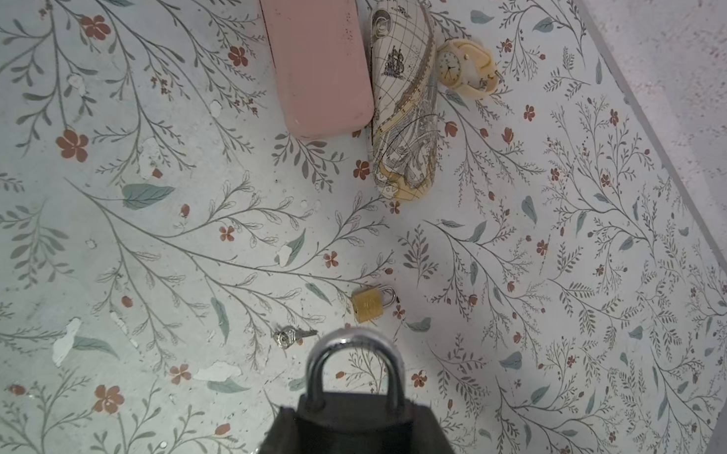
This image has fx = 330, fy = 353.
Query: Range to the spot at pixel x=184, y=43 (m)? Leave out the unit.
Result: 0.24
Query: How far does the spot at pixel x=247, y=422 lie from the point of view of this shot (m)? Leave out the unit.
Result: 0.26
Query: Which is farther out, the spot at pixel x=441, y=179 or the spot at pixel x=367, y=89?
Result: spot at pixel x=441, y=179
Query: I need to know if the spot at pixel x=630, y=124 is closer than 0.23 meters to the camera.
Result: No.
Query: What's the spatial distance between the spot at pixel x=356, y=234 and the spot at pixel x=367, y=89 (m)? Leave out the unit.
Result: 0.11
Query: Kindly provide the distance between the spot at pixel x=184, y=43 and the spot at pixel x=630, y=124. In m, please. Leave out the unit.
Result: 0.52
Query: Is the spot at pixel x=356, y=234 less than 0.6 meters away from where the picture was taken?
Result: Yes.
